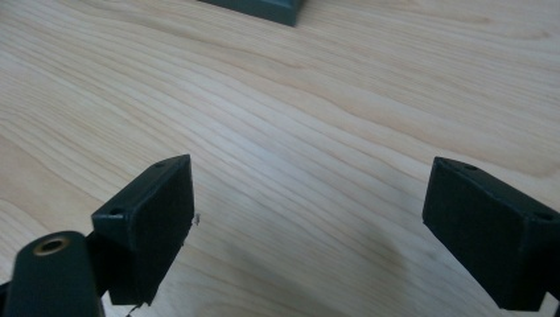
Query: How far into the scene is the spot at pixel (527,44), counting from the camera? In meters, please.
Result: That's 0.170 m.
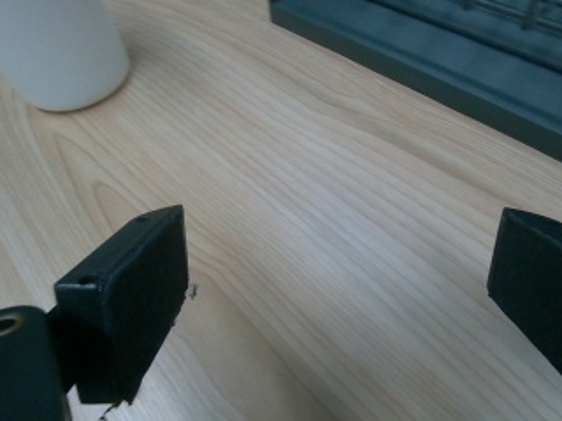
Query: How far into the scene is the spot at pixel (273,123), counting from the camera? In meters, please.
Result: That's 0.202 m.
